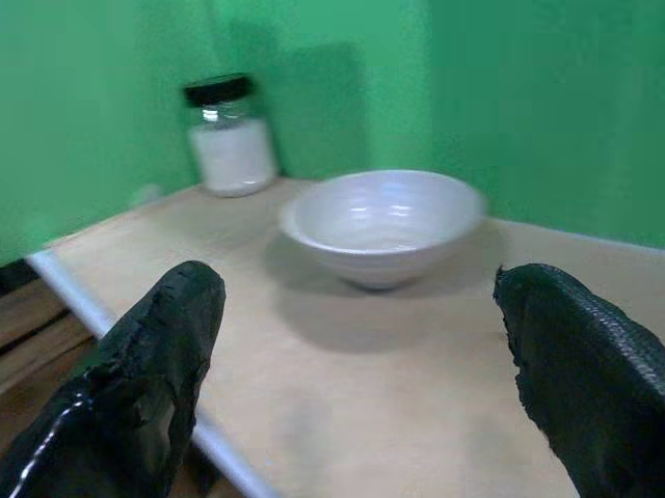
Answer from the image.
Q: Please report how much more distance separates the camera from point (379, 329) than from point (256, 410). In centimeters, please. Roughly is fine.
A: 5
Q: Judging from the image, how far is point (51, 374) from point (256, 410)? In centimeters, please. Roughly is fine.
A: 52
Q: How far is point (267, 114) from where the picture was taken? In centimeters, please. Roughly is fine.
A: 59
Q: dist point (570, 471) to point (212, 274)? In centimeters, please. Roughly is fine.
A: 8
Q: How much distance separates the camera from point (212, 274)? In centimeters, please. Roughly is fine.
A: 9
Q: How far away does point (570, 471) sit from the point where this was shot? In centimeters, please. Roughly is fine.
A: 7
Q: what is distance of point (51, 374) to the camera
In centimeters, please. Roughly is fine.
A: 61
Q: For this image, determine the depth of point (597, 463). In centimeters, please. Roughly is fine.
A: 7
